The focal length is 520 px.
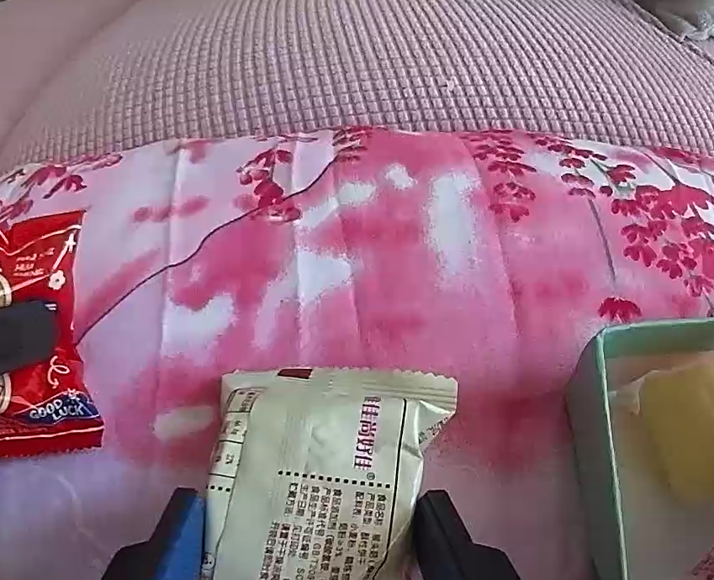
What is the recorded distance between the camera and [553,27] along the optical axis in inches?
11.12

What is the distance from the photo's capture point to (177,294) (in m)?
0.17

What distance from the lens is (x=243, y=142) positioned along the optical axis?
229 mm

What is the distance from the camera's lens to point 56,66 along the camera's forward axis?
41.8 centimetres

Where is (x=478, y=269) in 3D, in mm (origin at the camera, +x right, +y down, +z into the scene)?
(41, -7, 170)

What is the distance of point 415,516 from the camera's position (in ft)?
0.36

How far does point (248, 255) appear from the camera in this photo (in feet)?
0.59

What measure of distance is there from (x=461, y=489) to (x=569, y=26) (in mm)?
295

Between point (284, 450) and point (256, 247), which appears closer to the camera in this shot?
point (284, 450)

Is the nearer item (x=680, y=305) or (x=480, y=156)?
(x=680, y=305)

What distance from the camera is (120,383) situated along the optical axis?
5.91 inches

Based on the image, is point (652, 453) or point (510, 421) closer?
point (652, 453)

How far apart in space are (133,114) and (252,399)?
0.717 feet

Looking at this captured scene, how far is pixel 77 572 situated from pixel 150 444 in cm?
4.4

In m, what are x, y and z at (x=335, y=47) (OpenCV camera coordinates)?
(-0.009, -0.144, 0.282)

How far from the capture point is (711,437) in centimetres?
10.1

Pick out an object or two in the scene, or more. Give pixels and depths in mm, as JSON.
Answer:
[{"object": "teal tray", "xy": [599, 445], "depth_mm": 110}, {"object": "cream snack packet", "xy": [321, 529], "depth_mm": 106}]

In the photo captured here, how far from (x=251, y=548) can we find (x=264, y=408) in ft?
0.12
